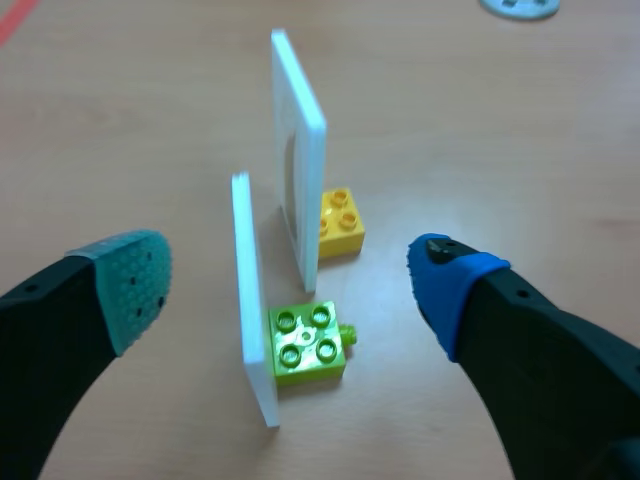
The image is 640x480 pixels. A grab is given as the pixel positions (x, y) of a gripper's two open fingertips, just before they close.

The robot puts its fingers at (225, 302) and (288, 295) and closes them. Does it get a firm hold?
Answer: Yes

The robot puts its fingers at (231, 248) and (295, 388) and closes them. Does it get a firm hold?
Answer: No

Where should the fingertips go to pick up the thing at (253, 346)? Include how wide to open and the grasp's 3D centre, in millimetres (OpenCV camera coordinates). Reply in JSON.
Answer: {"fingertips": [[216, 304], [297, 294]], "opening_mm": 29, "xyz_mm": [-25, 22, 142]}

